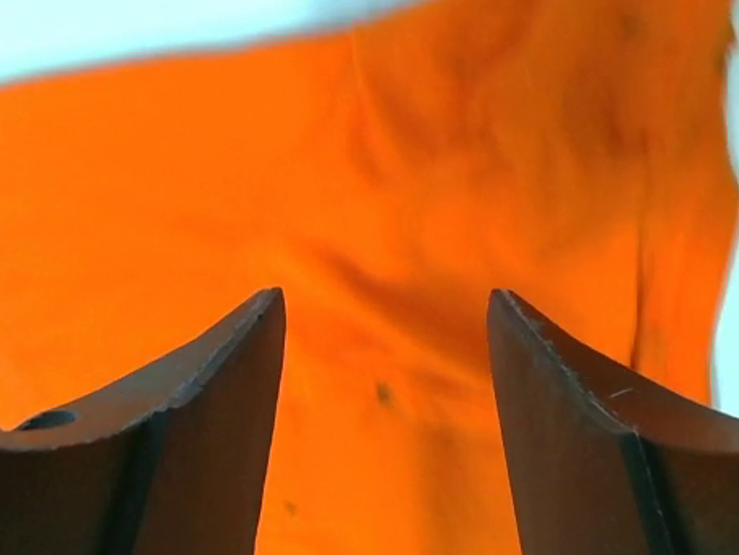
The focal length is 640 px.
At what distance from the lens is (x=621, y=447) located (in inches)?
2.80

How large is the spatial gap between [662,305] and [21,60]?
1.123 ft

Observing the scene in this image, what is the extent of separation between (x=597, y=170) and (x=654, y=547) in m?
0.193

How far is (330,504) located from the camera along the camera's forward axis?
34.9 centimetres

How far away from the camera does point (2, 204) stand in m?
0.375

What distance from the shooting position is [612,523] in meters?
0.075

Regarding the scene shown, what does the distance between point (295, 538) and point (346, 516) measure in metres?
0.042

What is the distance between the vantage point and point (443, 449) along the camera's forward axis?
309 millimetres

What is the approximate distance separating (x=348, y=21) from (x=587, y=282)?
0.147m

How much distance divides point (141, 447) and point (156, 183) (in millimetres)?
270

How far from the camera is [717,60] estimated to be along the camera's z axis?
211 mm

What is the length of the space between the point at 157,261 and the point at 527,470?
0.879 feet

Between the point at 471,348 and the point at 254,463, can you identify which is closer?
the point at 254,463

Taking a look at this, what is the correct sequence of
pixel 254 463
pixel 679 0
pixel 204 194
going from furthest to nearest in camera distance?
pixel 204 194 > pixel 679 0 > pixel 254 463

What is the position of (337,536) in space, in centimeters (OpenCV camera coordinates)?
(-1.8, 14.6, 35.7)

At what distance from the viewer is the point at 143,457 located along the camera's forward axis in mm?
74

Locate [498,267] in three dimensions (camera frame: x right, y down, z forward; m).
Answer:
(0.054, -0.004, 0.266)

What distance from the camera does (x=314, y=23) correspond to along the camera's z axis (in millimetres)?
267

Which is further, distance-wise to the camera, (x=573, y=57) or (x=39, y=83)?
(x=39, y=83)

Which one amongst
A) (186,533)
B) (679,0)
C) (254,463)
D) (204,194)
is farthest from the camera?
(204,194)

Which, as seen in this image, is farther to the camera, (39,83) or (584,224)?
(39,83)

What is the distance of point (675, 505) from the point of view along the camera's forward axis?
0.201 feet

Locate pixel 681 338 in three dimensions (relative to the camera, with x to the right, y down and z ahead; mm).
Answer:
(125, 25, 250)
